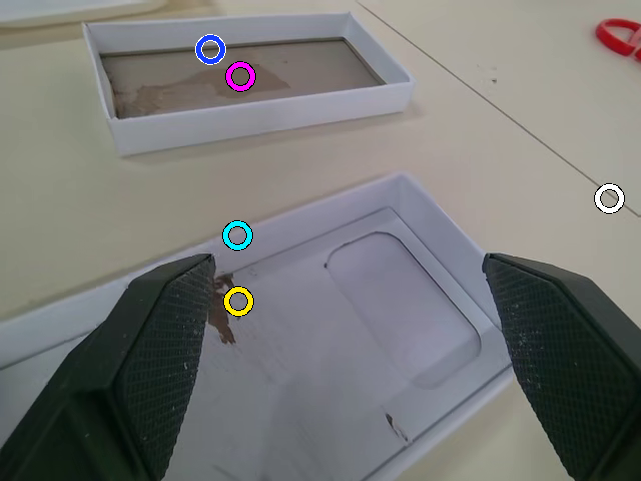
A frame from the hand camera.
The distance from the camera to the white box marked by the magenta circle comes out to 0.278 metres.
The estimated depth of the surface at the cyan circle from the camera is 0.186 metres.
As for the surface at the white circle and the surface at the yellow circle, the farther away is the surface at the white circle.
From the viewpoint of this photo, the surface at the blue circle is 0.294 metres away.
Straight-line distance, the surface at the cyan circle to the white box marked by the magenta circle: 0.147 metres.
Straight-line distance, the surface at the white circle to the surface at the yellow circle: 0.258 metres.
